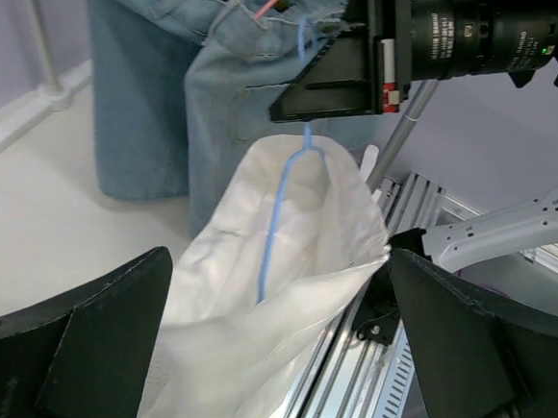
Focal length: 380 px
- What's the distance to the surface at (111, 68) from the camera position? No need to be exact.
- 17 inches.
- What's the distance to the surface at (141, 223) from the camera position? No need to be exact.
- 25 inches.
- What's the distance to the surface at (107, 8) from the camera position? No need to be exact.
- 15 inches.
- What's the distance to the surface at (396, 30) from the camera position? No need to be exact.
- 10 inches.
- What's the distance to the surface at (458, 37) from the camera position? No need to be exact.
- 10 inches.
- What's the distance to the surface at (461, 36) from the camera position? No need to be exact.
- 10 inches.
